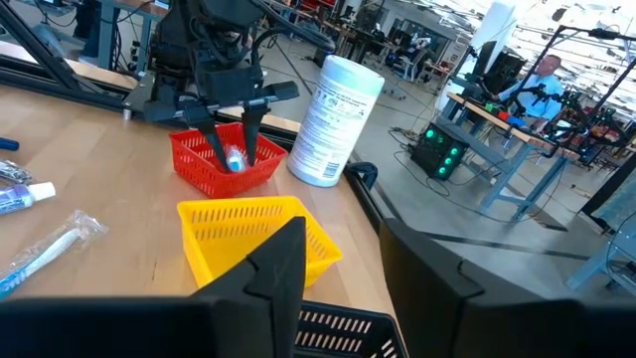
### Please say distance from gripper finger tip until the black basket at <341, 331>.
23.5 cm.

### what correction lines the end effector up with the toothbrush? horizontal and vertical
25.3 cm left; 11.0 cm down.

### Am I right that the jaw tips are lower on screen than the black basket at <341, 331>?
No.

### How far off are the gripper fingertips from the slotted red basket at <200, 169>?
36.8 cm.

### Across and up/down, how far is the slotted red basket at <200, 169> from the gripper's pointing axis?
16.8 cm left; 8.6 cm down.

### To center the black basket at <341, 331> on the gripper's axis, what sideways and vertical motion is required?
1.3 cm right; 18.8 cm down.

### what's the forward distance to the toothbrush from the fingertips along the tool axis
16.6 cm.

